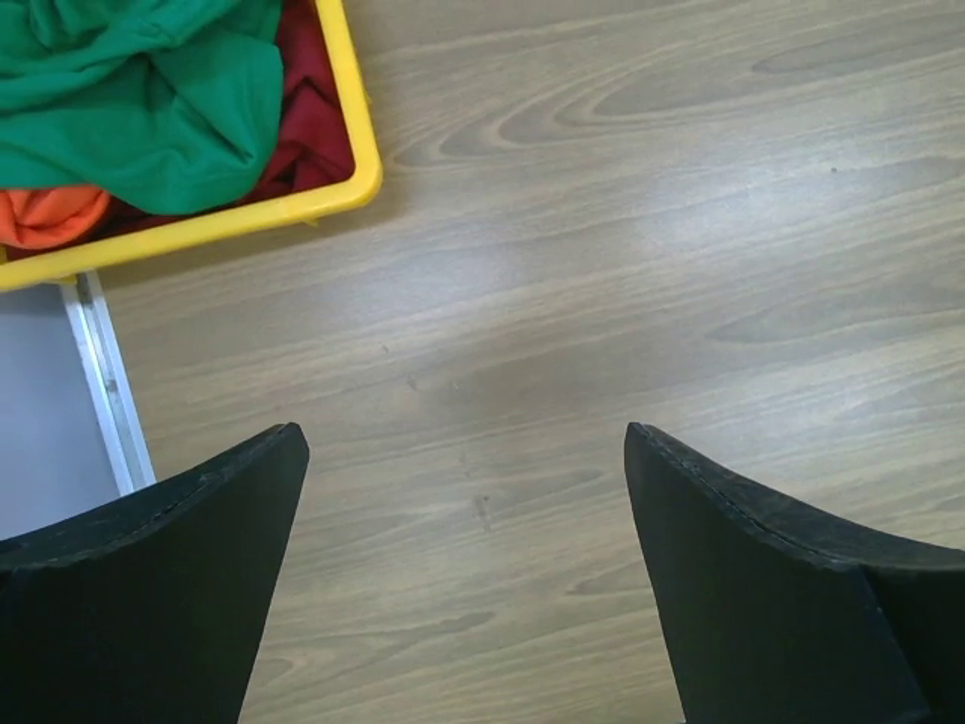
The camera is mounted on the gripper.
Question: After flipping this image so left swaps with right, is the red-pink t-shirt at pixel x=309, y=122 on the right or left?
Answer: right

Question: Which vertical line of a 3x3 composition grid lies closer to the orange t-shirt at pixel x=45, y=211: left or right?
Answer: left

